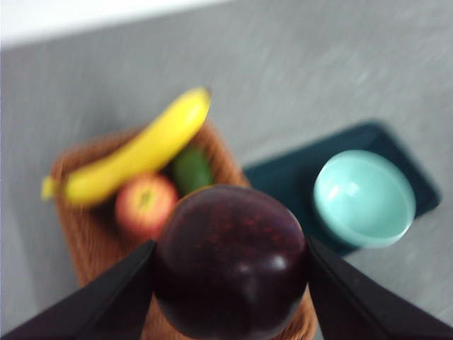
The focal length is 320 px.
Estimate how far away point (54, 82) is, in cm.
48.5
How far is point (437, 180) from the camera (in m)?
0.491
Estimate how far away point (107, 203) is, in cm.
39.3
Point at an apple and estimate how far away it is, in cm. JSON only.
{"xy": [146, 198], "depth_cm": 33.4}
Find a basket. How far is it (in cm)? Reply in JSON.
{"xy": [96, 244], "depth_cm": 35.0}
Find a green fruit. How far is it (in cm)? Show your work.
Position in the image: (192, 173)
Endpoints: (173, 176), (208, 162)
Size in pixels = √((208 - 173)² + (176 - 162)²) = 38 px
True size ≈ 4.6 cm
Depth = focal length · true size / size in pixels = 320 · 4.6 / 38 = 38.7 cm
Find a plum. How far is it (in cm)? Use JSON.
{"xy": [230, 260], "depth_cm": 9.3}
